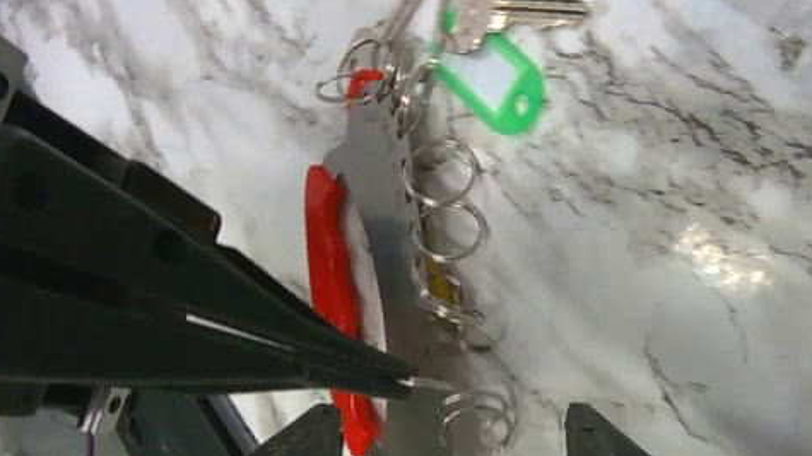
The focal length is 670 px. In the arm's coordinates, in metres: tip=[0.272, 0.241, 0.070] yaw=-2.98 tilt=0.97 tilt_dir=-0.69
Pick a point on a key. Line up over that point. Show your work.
Key: pixel (486, 9)
Where the gripper would land: (602, 367)
Gap right in the image ≈ -0.041 m
Gap up in the image ≈ 0.103 m
Image right, in the arm's axes = (cos(yaw), sin(yaw)) = (cos(-2.98), sin(-2.98)) = (-0.987, -0.161)
Image up, in the arm's axes = (-sin(yaw), cos(yaw)) = (0.161, -0.987)
Move = gap right · image right + gap up · image up = -0.041 · (-0.987, -0.161) + 0.103 · (0.161, -0.987) = (0.057, -0.095) m
Target = tip + move = (0.272, 0.241) + (0.057, -0.095) = (0.329, 0.146) m
Distance to move = √(0.057² + (-0.095)²) = 0.111 m
Lined up before the move (within 0.02 m)? 0.111 ≥ 0.02, so no
